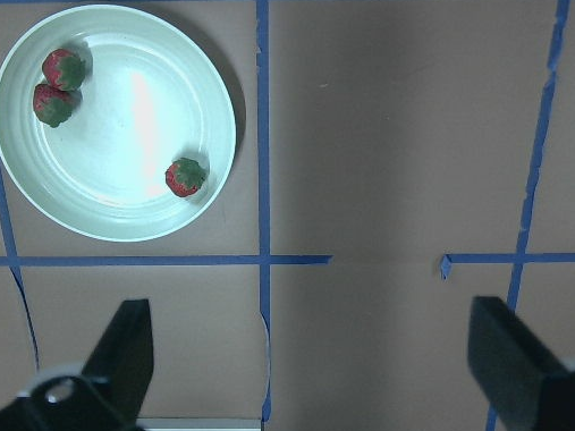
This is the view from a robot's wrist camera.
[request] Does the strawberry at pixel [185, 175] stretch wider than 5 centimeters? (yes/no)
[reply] no
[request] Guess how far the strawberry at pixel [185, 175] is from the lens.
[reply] 43.6 centimeters
